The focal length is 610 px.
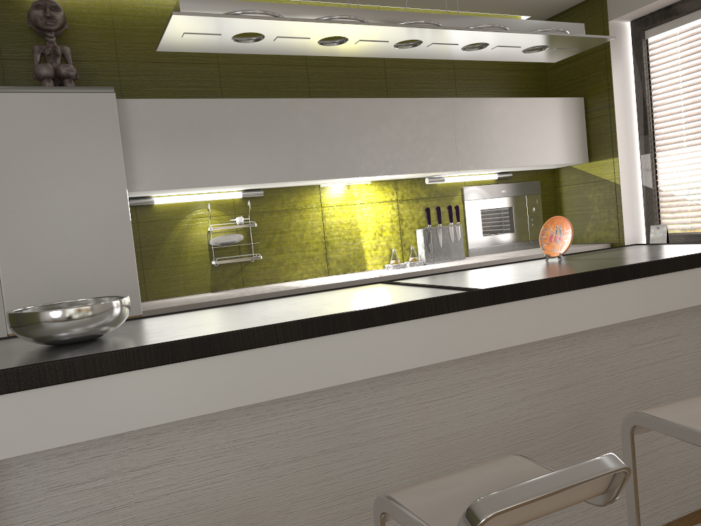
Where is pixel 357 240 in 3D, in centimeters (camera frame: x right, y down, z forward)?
(4, -14, 370)

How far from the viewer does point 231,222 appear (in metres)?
3.37

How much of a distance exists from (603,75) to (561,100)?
0.29 m

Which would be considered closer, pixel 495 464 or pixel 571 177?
pixel 495 464

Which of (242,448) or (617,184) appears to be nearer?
(242,448)

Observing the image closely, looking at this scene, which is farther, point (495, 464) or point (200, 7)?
point (200, 7)

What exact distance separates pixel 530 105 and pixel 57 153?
275 centimetres

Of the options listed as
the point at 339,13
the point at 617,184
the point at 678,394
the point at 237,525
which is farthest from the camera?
the point at 617,184

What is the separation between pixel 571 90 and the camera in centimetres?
414

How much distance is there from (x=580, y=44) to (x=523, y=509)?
189 cm

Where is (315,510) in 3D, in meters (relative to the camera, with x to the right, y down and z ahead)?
(-0.11, 0.76, 1.87)

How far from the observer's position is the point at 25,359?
1464mm

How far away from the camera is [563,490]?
1.15 meters

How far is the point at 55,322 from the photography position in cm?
154

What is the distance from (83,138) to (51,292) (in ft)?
2.22

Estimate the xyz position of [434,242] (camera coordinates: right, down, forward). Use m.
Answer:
(0.52, -0.13, 3.76)

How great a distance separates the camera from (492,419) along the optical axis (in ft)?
7.06

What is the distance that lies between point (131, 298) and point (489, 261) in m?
1.98

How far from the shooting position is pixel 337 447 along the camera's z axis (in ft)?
6.22

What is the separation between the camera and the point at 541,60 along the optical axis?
2.58 m

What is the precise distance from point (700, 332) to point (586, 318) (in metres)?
0.91

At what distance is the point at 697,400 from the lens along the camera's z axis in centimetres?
183

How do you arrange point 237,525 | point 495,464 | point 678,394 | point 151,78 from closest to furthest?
point 495,464 < point 237,525 < point 678,394 < point 151,78
